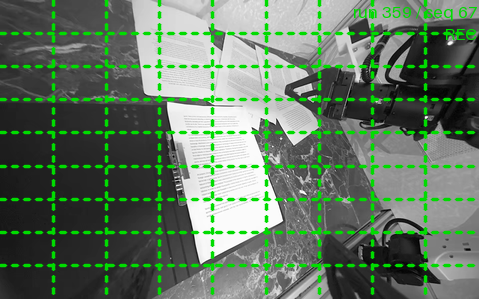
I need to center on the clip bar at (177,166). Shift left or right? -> left
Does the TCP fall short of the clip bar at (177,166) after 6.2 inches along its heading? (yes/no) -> yes
